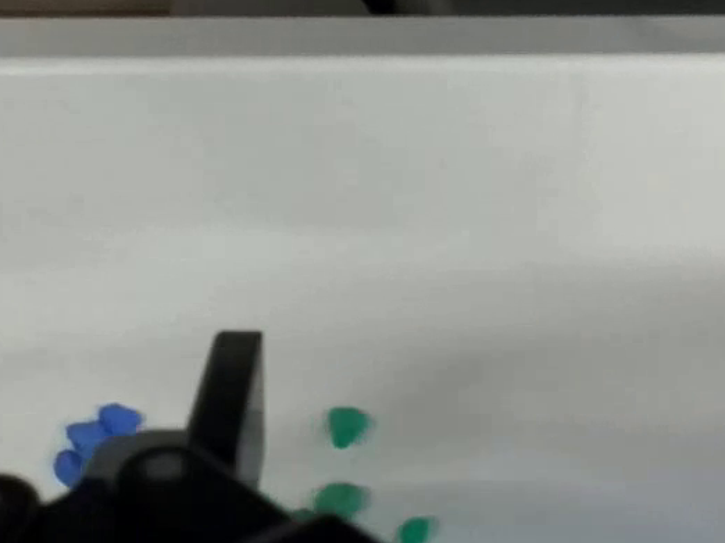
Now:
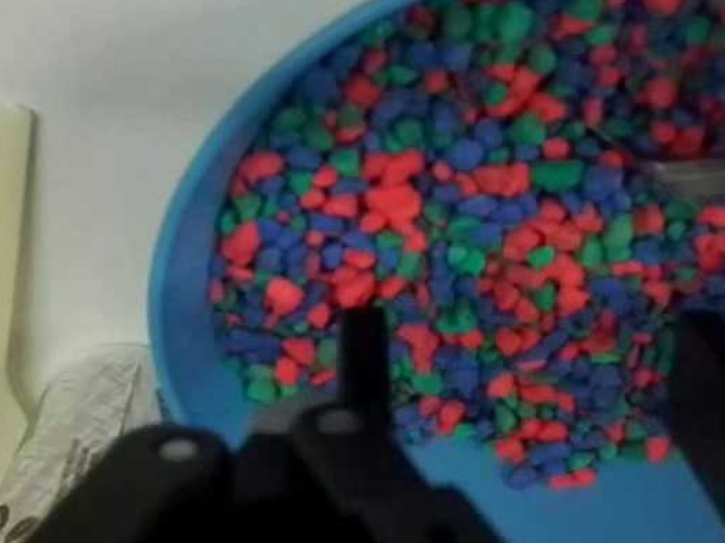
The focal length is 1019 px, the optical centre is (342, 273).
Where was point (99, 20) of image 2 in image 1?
out of view
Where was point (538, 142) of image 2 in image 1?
out of view
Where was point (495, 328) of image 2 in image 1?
out of view
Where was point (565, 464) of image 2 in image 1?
out of view
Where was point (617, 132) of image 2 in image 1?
out of view
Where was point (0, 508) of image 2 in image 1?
out of view
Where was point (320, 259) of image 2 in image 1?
out of view
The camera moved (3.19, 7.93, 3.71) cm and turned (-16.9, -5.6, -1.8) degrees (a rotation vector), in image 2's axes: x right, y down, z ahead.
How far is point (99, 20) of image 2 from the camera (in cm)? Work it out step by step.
Match in image 1: out of view, so can't triangulate
Depth ≈ 23.1 cm
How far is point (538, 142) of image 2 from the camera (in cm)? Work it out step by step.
Match in image 1: out of view, so can't triangulate
Depth ≈ 21.4 cm
